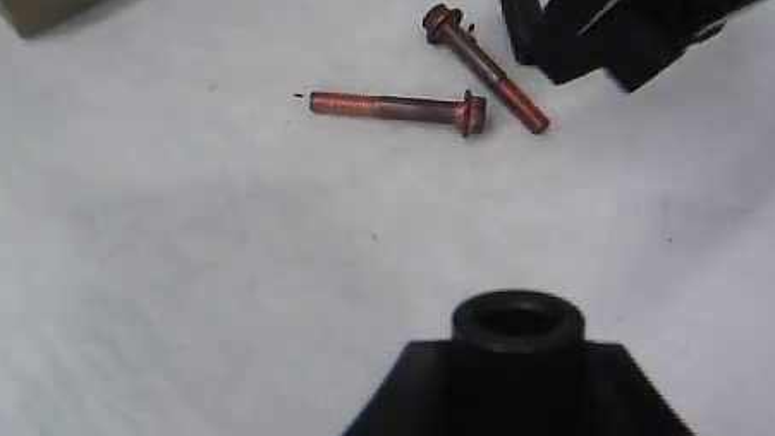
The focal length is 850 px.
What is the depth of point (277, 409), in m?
0.298
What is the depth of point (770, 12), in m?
0.420
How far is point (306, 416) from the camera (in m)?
0.298
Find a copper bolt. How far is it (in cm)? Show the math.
Position in the image: (440, 23)
Edge pixels: (430, 11), (546, 128)
Size in pixels = √((546 − 430)² + (128 − 11)²) = 165 px
True size ≈ 7.3 cm
Distance from the camera = focal length × true size ÷ size in pixels = 850 × 7.3 ÷ 165 = 37.6 cm
